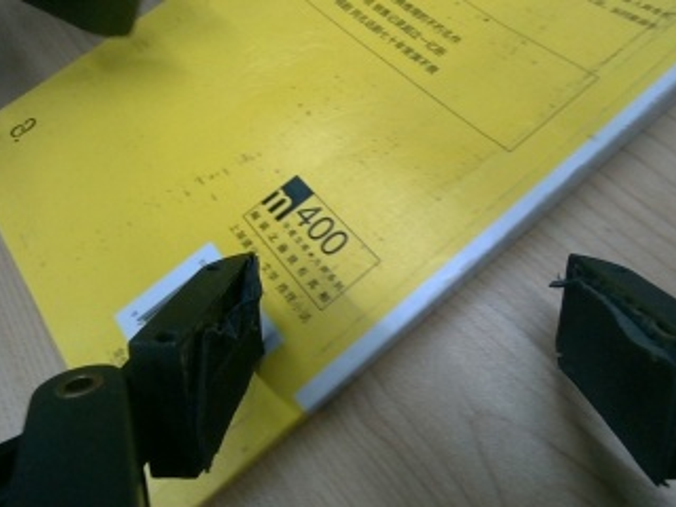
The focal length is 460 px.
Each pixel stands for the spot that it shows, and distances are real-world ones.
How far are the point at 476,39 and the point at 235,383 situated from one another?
0.11 meters

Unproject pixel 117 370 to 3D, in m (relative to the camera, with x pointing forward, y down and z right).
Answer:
(0.066, 0.016, -0.030)

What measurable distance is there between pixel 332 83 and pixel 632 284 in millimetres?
98

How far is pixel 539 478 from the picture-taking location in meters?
0.10

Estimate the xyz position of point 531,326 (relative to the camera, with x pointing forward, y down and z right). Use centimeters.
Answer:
(11.0, 1.8, 4.8)

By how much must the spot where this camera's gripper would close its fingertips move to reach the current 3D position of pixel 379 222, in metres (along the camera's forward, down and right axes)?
(0.002, -0.014, -0.006)

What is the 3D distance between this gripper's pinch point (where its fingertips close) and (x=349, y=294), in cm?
1.5

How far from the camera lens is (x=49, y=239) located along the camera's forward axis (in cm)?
13.5

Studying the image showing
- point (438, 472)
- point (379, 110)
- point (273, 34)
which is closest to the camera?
point (438, 472)

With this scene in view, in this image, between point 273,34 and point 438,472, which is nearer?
point 438,472

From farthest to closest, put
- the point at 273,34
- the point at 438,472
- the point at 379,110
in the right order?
the point at 273,34
the point at 379,110
the point at 438,472

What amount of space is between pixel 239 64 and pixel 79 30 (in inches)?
4.48

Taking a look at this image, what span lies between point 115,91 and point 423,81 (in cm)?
9.9

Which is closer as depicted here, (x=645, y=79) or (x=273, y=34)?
(x=645, y=79)

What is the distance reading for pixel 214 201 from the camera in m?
0.13

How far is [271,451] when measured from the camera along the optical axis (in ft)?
0.37

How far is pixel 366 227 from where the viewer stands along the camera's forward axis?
114 mm

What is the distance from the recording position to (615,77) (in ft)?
0.38

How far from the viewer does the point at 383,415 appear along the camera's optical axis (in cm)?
11.0

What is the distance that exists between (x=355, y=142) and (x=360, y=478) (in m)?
0.08

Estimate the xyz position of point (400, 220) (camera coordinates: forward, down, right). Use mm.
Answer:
(113, -8, 16)

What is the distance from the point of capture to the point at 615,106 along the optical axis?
113mm

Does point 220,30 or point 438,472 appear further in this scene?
point 220,30

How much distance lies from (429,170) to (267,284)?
50 mm

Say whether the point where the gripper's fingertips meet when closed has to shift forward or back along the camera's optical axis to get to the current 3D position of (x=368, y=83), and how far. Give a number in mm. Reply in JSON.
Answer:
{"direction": "forward", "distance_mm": 21}

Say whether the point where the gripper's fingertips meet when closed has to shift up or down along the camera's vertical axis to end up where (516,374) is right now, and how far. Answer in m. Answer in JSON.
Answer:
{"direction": "down", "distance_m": 0.022}

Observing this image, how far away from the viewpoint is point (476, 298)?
0.12 m
